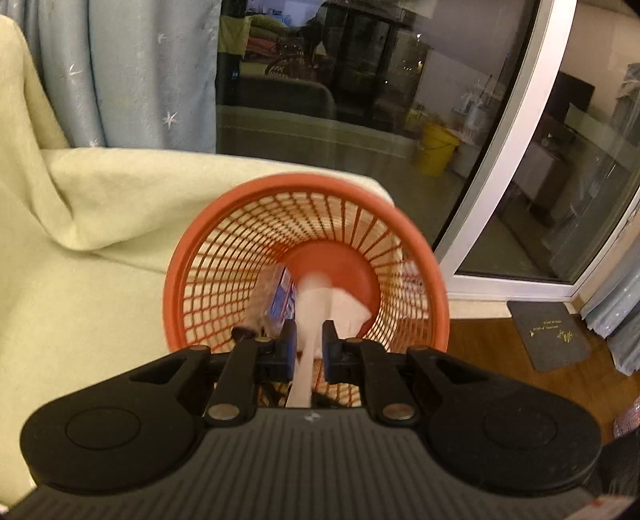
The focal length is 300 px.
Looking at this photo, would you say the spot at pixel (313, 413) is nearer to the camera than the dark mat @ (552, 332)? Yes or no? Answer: Yes.
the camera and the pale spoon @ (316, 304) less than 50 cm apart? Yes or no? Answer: Yes.
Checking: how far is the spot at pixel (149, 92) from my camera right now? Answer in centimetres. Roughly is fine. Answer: ~30 cm.
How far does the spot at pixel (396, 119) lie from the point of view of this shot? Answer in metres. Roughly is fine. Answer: ~0.79 m.
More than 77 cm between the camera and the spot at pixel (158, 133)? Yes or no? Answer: No.
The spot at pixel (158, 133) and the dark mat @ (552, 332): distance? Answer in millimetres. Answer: ~1552 mm.
